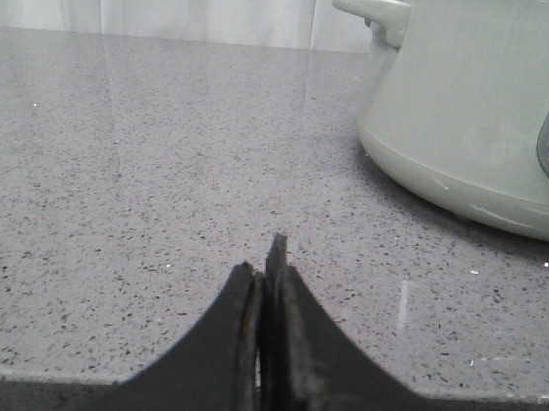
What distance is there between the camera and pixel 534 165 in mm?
243

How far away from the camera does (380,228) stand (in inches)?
11.44

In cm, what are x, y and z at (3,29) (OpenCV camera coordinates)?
(-40.7, -26.4, 71.8)

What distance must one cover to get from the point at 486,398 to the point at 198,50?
615 mm

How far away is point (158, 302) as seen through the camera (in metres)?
0.220

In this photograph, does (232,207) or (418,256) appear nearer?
(418,256)

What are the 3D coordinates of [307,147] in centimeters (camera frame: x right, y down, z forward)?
(2.7, -4.8, 39.5)

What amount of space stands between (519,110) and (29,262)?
252 millimetres

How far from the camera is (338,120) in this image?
18.19 inches

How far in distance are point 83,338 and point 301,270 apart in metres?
0.106

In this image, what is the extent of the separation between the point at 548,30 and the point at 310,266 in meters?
0.157

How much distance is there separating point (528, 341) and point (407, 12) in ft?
0.598

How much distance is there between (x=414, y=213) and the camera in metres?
0.309

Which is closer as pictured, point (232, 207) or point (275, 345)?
point (275, 345)

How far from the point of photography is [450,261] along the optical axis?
0.265m

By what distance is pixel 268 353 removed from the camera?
0.111 metres

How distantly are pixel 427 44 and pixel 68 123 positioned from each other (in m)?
0.295

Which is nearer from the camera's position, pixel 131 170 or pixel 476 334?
pixel 476 334

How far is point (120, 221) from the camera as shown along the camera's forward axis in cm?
27.8

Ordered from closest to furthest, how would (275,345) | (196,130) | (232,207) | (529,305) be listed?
(275,345)
(529,305)
(232,207)
(196,130)

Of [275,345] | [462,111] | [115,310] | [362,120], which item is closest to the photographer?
[275,345]

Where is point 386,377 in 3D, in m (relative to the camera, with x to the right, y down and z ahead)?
(0.016, 0.025, 0.072)

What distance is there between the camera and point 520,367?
0.202 m
